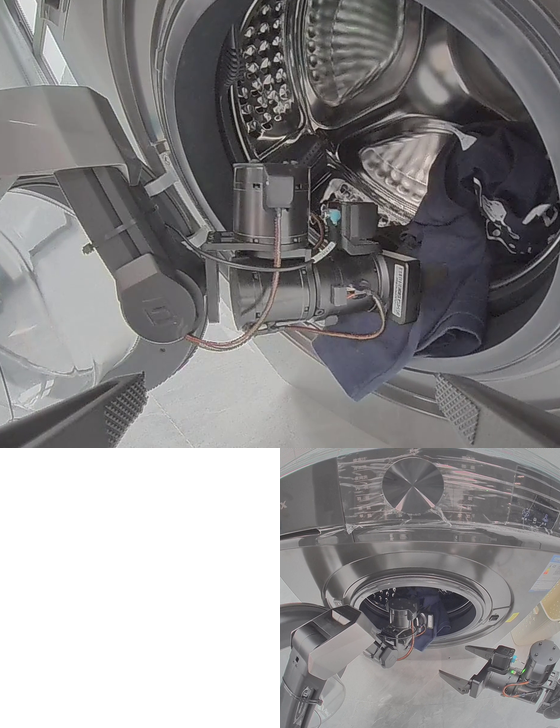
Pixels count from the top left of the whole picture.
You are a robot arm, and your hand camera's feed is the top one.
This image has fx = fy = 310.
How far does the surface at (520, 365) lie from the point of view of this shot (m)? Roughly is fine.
roughly 0.15 m

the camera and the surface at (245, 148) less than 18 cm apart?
no

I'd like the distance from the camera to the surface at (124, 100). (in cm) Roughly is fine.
roughly 28 cm

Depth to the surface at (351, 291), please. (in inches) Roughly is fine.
roughly 9 in

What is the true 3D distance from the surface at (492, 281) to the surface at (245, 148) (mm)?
roughly 269 mm

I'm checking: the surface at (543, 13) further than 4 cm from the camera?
yes

